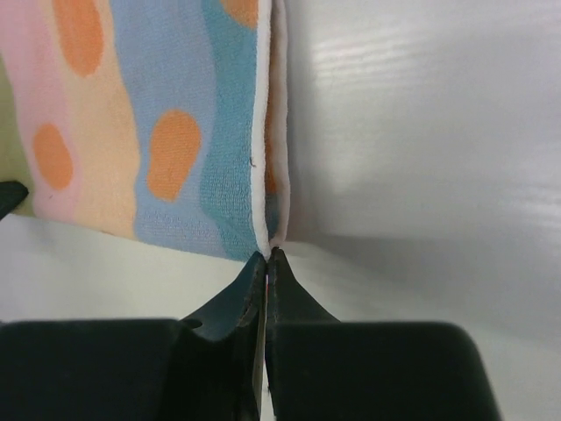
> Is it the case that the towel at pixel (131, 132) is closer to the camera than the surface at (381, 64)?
No
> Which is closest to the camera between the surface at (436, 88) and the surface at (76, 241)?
The surface at (436, 88)
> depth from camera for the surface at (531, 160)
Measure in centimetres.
10.6 centimetres
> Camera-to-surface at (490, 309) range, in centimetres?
12.6 centimetres
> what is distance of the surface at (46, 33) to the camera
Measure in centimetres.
19.4 centimetres
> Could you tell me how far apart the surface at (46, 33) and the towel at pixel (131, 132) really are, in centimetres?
8.1 centimetres
